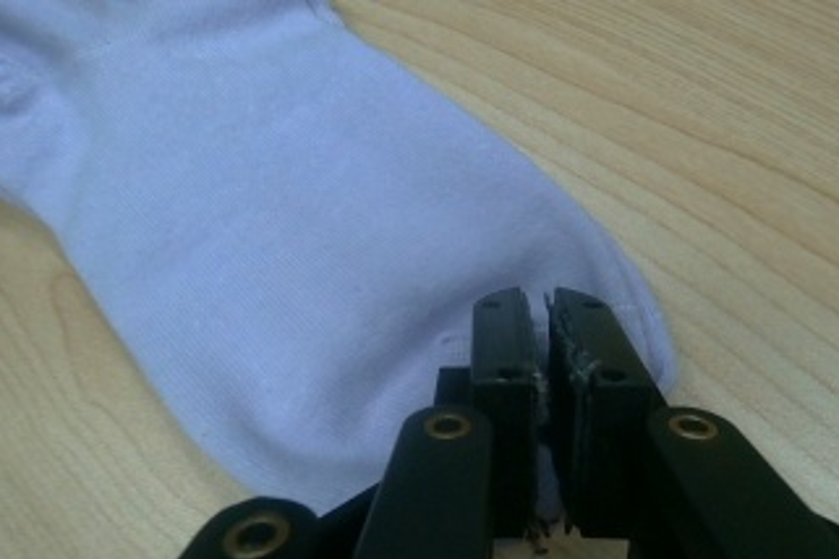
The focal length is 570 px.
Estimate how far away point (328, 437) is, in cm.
9.0
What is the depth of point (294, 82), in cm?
12.3
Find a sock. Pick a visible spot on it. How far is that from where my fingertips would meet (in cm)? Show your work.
Where the fingertips would meet: at (524, 346), depth: about 11.2 cm
Sock: at (286, 207), depth: about 10.8 cm
Ahead = object depth - fingertip depth = 10.8 - 11.2 = -0.4 cm
Right of the fingertips: about -4.6 cm
Down from the fingertips: about -2.7 cm
Distance = sqrt(ahead^2 + right^2 + down^2) = sqrt((-0.4)^2 + (-4.6)^2 + (-2.7)^2) = 5.3 cm
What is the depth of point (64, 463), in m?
0.114
